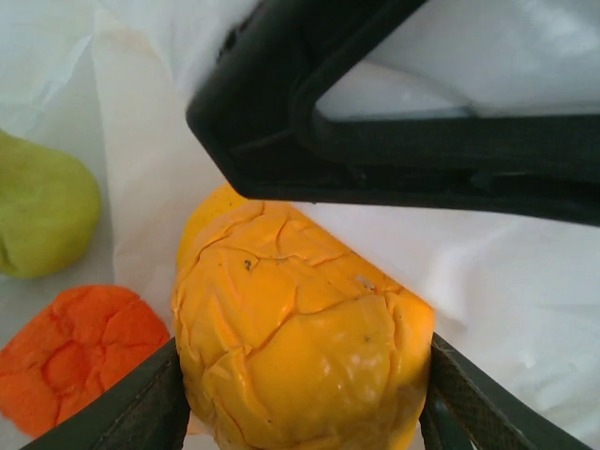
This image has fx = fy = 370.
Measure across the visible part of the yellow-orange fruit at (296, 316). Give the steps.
Physical size ≈ 5.8 cm
Endpoints: (172, 316), (434, 316)
Size in the image = 434 - 172 = 262 px
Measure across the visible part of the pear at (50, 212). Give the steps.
Physical size ≈ 5.5 cm
Endpoints: (50, 148), (50, 274)
Size in the image = 274 - 148 = 126 px
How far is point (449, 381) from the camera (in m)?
0.071
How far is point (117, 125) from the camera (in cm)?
22.7
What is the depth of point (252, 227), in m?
0.082
